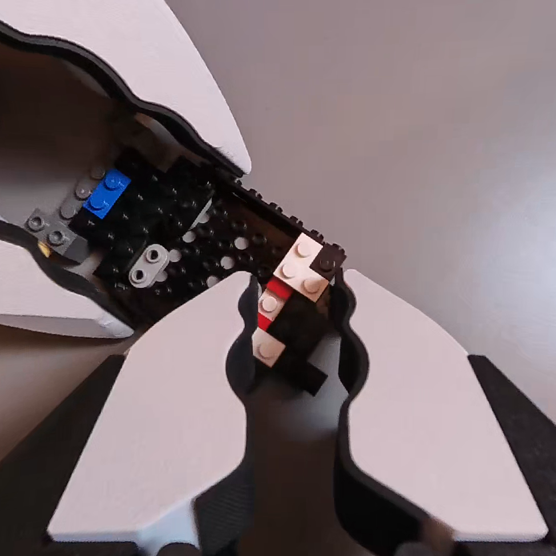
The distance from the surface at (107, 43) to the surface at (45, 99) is 7.1 cm.
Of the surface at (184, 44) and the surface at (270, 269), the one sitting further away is the surface at (270, 269).
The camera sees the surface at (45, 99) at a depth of 17.0 cm.
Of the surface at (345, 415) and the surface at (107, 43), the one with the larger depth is the surface at (107, 43).
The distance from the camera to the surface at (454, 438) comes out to 7.3 cm.
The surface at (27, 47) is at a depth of 11.1 cm.
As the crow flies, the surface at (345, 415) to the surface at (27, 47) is 10.8 cm.
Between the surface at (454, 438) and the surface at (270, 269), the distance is 8.9 cm.
